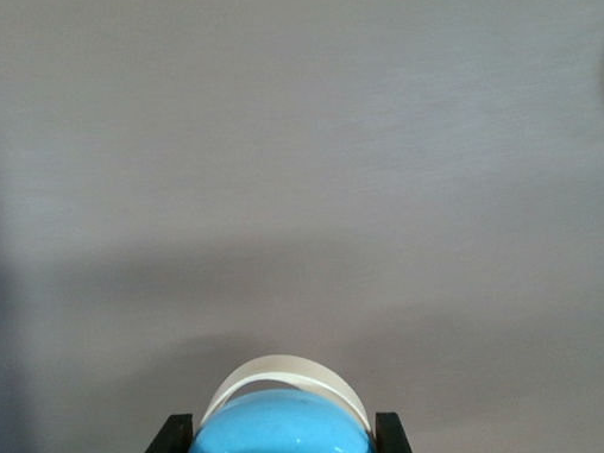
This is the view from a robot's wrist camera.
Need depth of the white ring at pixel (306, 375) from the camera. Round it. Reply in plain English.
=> The white ring at pixel (306, 375) is at a depth of 6 inches.
